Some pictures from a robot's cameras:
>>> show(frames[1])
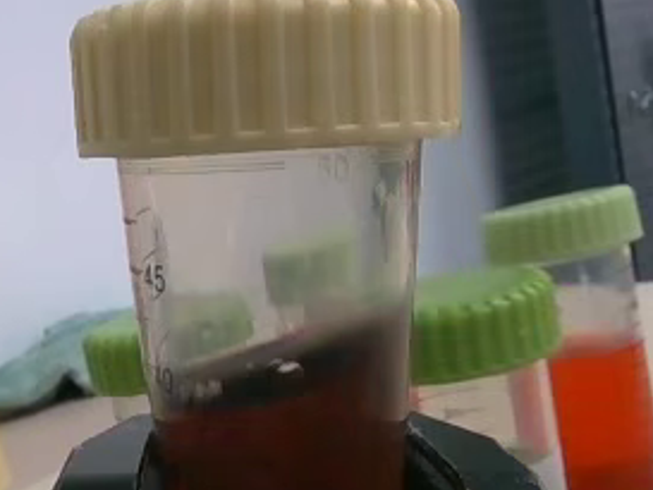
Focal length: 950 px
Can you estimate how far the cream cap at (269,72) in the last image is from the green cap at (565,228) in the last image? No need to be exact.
~6 inches
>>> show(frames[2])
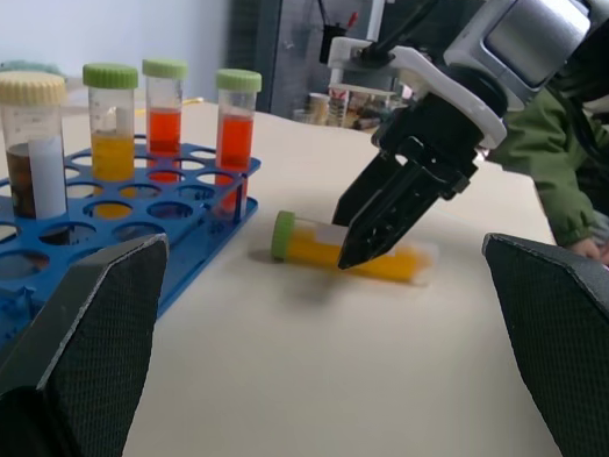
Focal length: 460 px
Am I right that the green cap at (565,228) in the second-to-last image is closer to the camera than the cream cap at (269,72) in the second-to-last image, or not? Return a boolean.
false
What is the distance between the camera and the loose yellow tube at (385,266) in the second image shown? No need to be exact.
~13 inches
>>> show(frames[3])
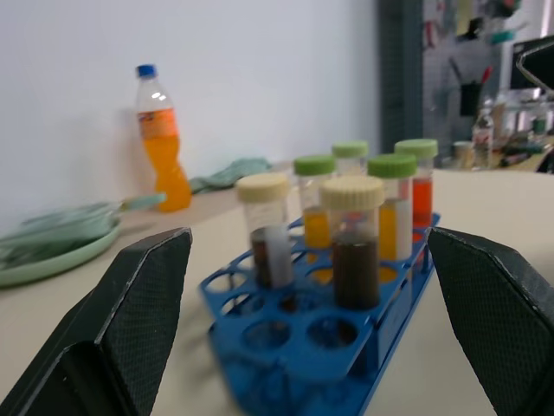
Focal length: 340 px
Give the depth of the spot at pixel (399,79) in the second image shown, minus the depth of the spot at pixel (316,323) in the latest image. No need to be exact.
3 inches
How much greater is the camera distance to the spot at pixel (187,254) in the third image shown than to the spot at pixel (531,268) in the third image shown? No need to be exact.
~1 inch
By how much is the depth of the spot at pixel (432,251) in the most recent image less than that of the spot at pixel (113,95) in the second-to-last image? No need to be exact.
7 inches
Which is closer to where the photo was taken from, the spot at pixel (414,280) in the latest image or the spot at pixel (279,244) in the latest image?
the spot at pixel (279,244) in the latest image
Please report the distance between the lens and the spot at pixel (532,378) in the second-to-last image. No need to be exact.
~3 inches
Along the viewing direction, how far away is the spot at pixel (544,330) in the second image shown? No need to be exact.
~3 inches
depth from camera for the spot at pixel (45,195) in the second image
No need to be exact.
~9 inches
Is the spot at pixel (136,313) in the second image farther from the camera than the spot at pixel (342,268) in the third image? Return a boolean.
false
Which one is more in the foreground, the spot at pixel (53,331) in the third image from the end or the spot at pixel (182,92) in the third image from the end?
the spot at pixel (182,92) in the third image from the end
